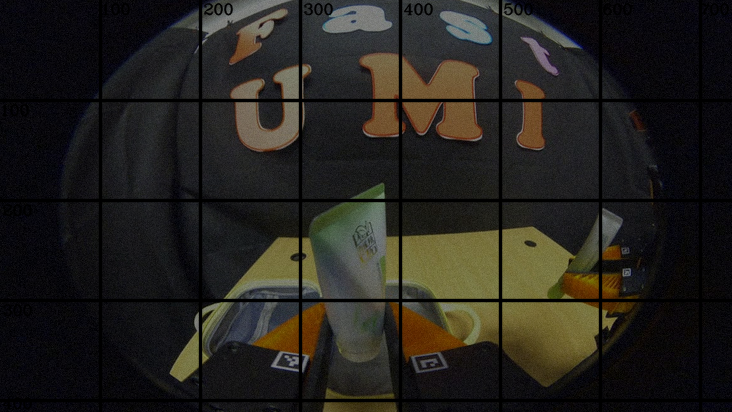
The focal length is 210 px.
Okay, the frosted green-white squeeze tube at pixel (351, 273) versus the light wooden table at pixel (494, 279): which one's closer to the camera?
The frosted green-white squeeze tube.
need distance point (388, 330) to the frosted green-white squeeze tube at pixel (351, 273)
5.0 centimetres.
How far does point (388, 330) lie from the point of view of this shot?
9.6 centimetres.
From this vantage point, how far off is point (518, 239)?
63.7 centimetres.
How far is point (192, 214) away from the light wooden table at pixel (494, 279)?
114.6 centimetres.
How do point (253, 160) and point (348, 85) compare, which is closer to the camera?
Point (348, 85).
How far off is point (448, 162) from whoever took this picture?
59.9 centimetres.
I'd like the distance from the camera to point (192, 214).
63.2 centimetres.
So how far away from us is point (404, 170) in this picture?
61.8 centimetres.
